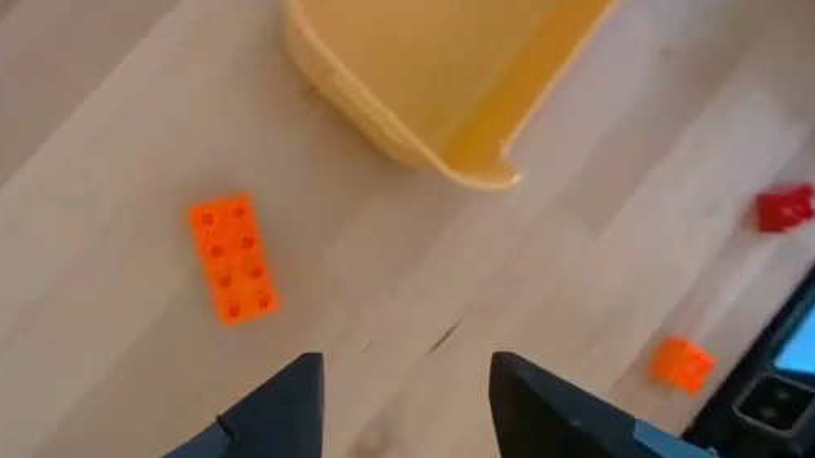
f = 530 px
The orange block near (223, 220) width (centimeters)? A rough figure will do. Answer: The orange block near (223, 220): about 3 centimeters.
